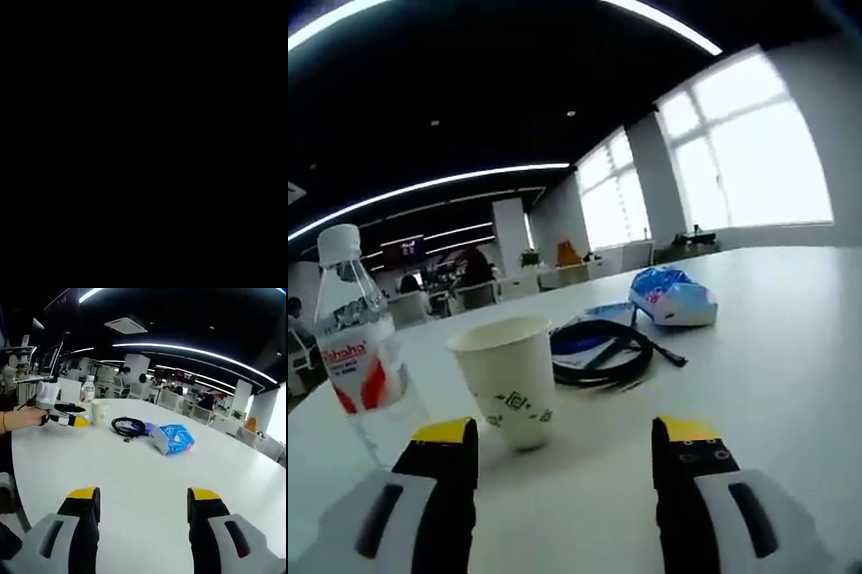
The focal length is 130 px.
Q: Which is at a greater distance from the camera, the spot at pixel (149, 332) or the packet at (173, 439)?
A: Looking at the spot at pixel (149, 332) and the packet at (173, 439), the one further back is the spot at pixel (149, 332).
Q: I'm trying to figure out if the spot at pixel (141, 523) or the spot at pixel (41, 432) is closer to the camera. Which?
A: In the comparison between the spot at pixel (141, 523) and the spot at pixel (41, 432), the closer to the camera is the spot at pixel (141, 523).
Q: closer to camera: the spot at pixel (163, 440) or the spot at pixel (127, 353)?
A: In the comparison between the spot at pixel (163, 440) and the spot at pixel (127, 353), the closer to the camera is the spot at pixel (163, 440).
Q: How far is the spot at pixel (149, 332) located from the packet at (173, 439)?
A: Between the spot at pixel (149, 332) and the packet at (173, 439), the distance is 4655 mm.
